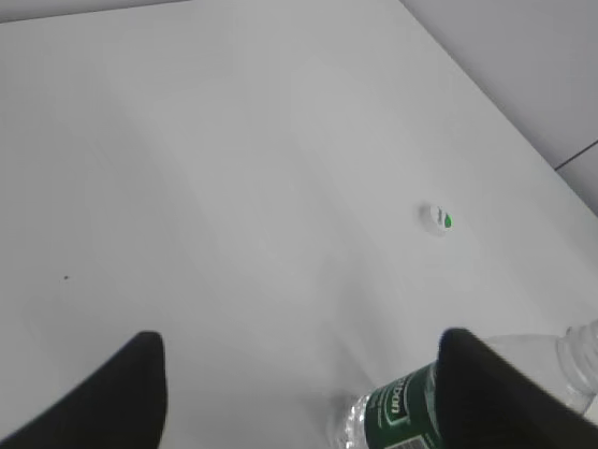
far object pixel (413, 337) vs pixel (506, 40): Pixel (506, 40).
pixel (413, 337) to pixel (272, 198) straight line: 16 cm.
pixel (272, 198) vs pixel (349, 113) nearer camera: Pixel (272, 198).
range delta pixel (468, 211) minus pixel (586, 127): -16 cm.
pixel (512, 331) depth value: 51 cm.
